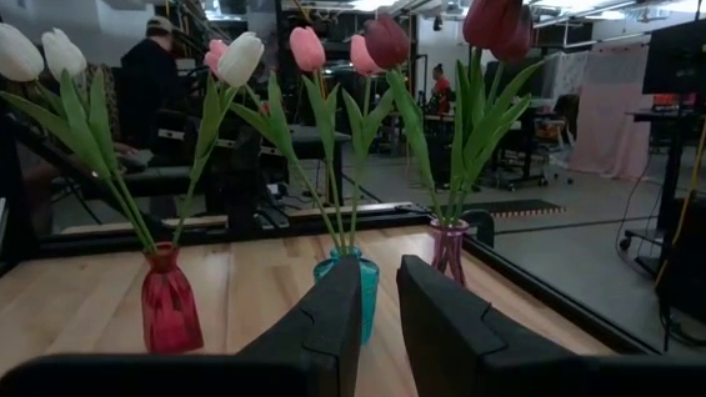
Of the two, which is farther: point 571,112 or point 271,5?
point 571,112

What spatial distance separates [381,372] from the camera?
38.5 centimetres

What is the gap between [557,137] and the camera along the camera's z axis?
4.827 meters

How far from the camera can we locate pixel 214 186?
2.365 ft

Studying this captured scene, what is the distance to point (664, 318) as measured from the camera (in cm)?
194.8

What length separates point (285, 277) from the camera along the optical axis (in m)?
0.594

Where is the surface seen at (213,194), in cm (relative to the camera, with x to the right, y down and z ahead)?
(-25.4, -0.8, 73.2)

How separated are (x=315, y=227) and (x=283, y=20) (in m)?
0.563

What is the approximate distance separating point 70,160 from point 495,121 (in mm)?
652

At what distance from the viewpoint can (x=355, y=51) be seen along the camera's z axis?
1.479 feet

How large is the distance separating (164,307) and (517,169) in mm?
4974

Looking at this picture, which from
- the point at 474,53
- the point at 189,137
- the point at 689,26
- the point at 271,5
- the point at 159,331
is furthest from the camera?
the point at 689,26

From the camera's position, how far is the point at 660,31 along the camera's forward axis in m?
2.635

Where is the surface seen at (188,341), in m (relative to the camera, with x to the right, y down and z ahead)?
(-0.174, 0.151, 0.421)

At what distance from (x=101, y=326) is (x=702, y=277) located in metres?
2.390

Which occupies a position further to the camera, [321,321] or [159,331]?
[159,331]

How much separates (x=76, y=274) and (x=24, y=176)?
0.182 m

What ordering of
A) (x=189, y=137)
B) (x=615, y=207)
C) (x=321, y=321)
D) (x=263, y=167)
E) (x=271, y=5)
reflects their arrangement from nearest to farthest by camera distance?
(x=321, y=321)
(x=189, y=137)
(x=263, y=167)
(x=271, y=5)
(x=615, y=207)

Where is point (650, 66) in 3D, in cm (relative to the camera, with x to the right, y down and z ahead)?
(198.6, -88.1, 275.0)

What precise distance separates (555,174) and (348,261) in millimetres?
5541

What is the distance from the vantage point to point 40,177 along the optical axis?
0.683 meters

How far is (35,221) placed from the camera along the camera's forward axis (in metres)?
0.673

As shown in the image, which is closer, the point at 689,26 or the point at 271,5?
the point at 271,5
